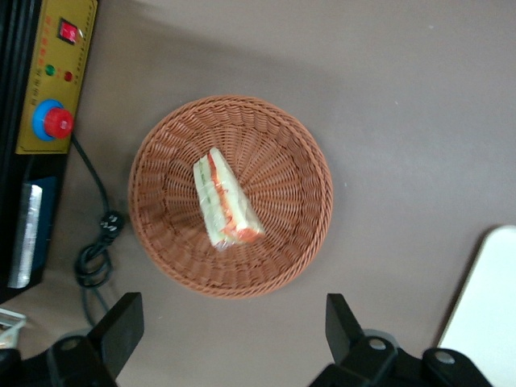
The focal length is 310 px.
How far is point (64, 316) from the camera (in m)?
0.55
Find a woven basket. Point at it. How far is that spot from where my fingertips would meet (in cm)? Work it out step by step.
Where the fingertips would meet: pixel (236, 297), depth ≈ 16.3 cm
Woven basket: pixel (276, 161), depth ≈ 47.0 cm
Forward = object depth - fingertip depth = 47.0 - 16.3 = 30.7 cm
Right of the fingertips ≈ 3.7 cm
Down from the fingertips ≈ -10.6 cm
Distance = sqrt(forward^2 + right^2 + down^2) = sqrt(30.7^2 + 3.7^2 + (-10.6)^2) = 32.7 cm
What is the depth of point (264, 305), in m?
0.52
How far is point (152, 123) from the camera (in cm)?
48.8
